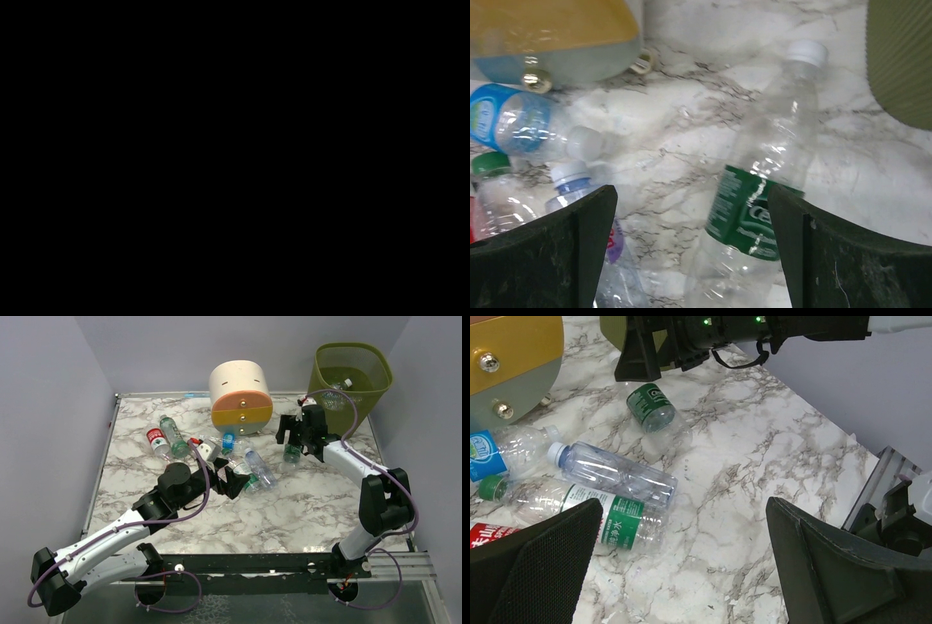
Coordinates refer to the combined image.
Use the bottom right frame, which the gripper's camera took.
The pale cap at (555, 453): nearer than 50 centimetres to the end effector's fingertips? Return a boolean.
true
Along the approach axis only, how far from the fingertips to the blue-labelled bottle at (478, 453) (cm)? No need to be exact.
15
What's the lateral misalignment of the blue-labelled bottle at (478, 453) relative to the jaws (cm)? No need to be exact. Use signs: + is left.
25
